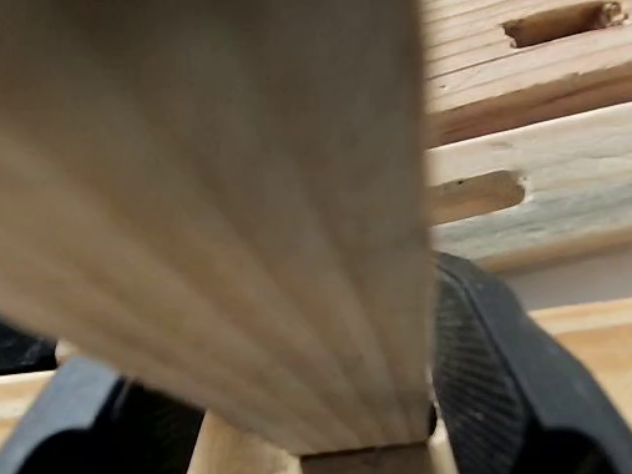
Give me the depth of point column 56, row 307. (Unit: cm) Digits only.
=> 4.4
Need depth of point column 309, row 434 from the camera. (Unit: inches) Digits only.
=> 3.0
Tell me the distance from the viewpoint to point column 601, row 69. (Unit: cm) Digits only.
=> 10.2
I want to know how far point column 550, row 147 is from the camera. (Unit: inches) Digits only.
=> 3.9
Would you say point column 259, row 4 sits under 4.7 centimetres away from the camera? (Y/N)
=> Y
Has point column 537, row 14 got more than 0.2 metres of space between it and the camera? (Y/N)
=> N
